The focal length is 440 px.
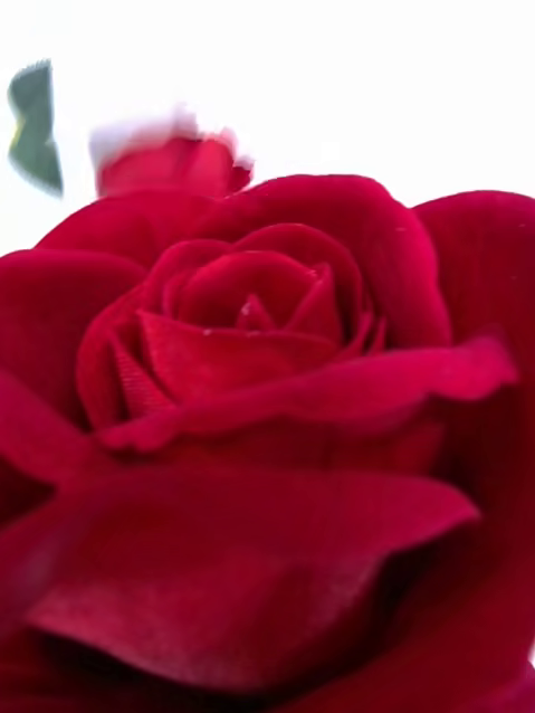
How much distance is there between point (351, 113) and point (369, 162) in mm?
35

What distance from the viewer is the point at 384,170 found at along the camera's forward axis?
28.7 centimetres

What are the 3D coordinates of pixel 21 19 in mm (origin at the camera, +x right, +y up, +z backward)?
(-155, 213, -273)

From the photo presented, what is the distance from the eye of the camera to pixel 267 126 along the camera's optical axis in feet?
0.860

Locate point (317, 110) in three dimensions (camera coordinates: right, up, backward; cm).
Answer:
(2.9, 14.4, -25.5)

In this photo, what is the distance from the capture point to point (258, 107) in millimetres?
245

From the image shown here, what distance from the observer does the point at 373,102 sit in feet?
0.834

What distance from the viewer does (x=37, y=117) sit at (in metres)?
0.268

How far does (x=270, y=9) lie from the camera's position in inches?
7.50

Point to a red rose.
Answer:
[268,446]

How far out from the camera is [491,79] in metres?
0.247

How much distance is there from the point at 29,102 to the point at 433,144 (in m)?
0.258

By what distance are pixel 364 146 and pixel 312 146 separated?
0.114 feet

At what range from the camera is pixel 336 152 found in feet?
0.933
